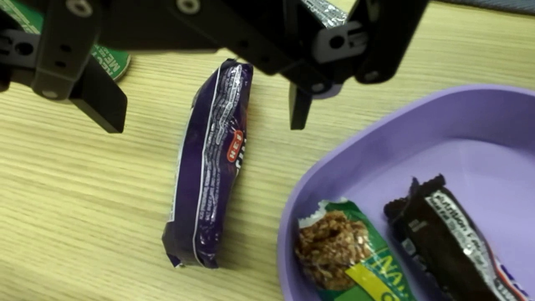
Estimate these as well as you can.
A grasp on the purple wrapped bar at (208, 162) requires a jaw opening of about 3.6 centimeters.
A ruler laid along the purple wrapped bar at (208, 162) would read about 12.6 centimeters.
